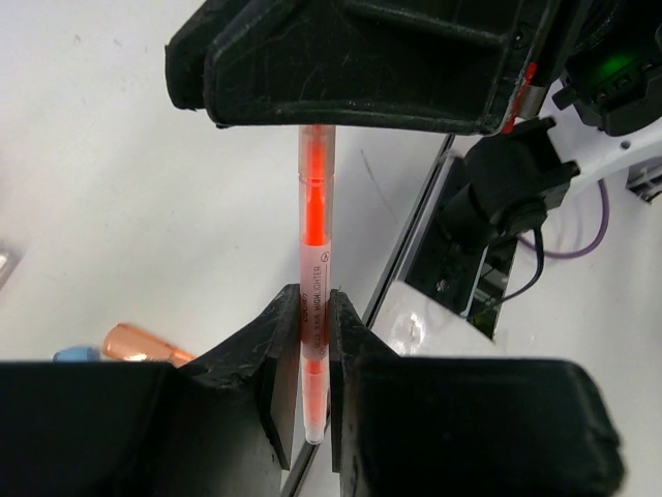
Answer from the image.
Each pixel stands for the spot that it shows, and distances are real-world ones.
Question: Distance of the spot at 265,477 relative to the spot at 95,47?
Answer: 0.489 m

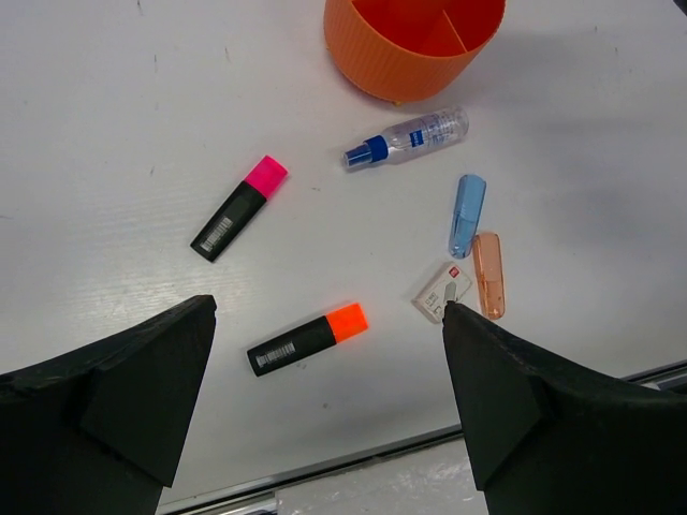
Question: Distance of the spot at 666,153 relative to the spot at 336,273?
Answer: 0.429 m

